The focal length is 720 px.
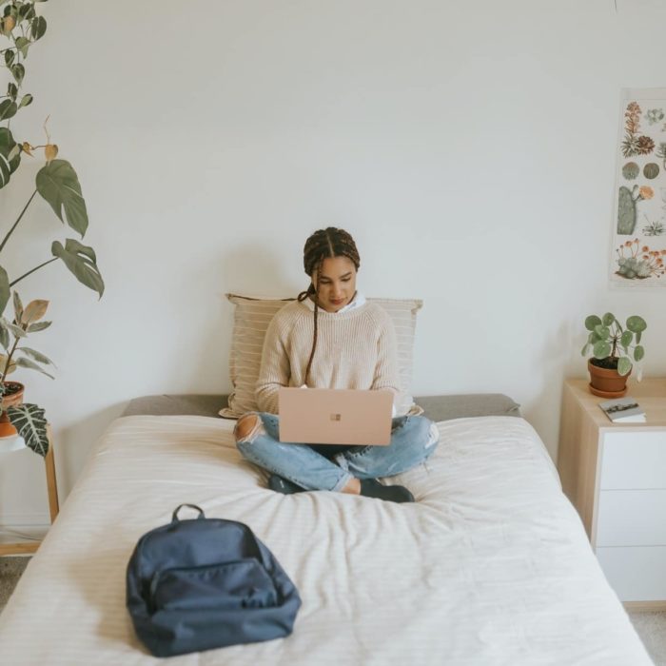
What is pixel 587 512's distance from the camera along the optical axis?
6.93 ft

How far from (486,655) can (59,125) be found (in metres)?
1.87

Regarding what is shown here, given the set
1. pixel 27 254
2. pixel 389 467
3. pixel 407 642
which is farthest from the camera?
pixel 27 254

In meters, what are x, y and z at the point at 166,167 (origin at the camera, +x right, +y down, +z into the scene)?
(-0.51, -0.51, 2.22)

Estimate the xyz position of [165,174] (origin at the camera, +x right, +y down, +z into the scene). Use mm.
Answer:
(-516, -487, 2227)

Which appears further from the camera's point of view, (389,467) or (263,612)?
(389,467)

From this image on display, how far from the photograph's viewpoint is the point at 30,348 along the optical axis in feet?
7.50

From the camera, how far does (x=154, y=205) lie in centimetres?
225

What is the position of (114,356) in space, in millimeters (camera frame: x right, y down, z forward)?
(-717, 77, 2377)

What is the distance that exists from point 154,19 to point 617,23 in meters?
1.36

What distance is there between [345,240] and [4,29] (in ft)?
3.41

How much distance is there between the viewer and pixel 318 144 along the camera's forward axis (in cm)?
221

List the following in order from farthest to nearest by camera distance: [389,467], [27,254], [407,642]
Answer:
[27,254], [389,467], [407,642]

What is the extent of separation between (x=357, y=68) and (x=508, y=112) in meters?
0.48

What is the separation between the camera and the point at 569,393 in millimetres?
2338

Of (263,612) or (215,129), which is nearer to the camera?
(263,612)

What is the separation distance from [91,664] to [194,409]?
114 centimetres

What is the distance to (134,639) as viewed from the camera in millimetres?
1238

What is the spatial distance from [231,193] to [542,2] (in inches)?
42.6

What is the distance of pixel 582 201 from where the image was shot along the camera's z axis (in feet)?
7.43

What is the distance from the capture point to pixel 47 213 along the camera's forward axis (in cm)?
225

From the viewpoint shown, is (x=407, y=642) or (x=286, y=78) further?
(x=286, y=78)

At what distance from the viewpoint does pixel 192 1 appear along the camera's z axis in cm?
211
